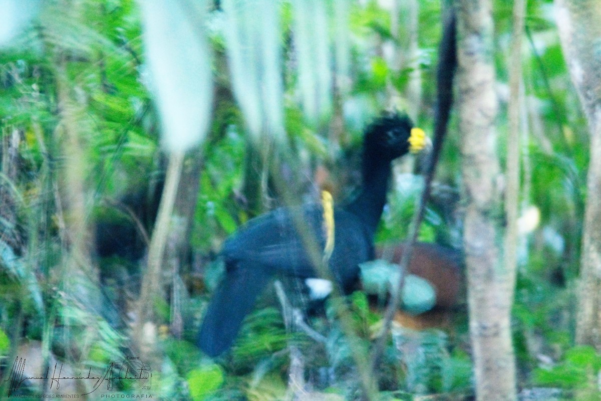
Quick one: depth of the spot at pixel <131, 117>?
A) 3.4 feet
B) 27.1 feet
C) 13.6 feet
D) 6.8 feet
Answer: D
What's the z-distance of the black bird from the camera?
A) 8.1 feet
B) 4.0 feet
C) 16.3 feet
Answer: A
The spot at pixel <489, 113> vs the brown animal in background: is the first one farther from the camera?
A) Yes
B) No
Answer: B
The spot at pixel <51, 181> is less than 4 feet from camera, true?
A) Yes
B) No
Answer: B
